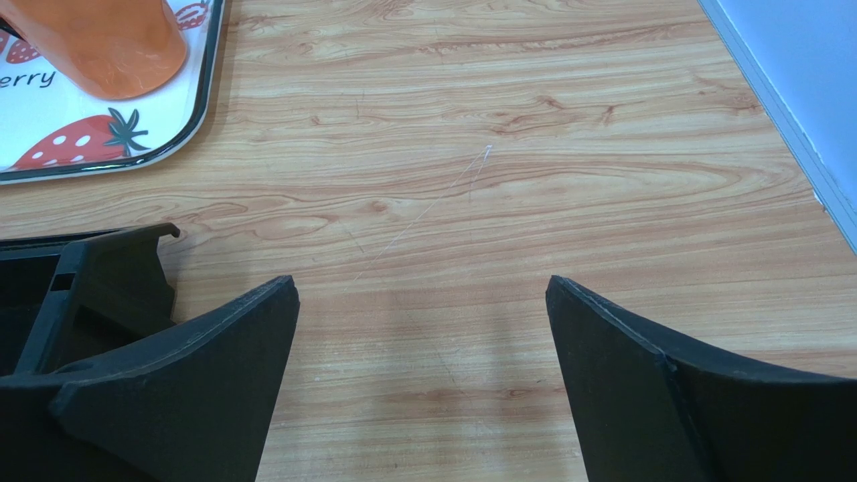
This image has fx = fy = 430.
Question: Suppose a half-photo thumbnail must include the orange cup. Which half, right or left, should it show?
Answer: Left.

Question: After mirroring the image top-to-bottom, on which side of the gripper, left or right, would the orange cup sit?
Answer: Left.

